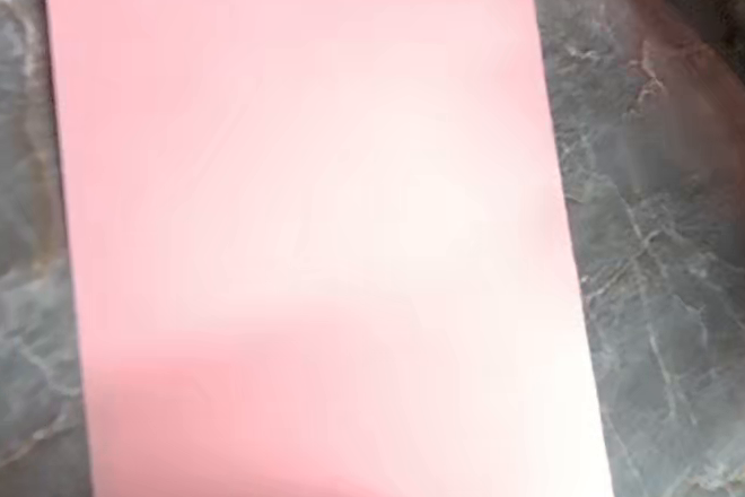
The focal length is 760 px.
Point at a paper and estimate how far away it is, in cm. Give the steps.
Position in the image: (323, 237)
Opposite edges: (85, 397), (587, 346)
Apparent size = sqrt((587 - 85)**2 + (397 - 346)**2) = 505 px
Real size ~ 7.6 cm
Depth = focal length * real size / apparent size = 760 * 7.6 / 505 = 11.4 cm
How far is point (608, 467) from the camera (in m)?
0.12
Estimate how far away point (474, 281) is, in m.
0.12
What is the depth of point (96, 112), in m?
0.10
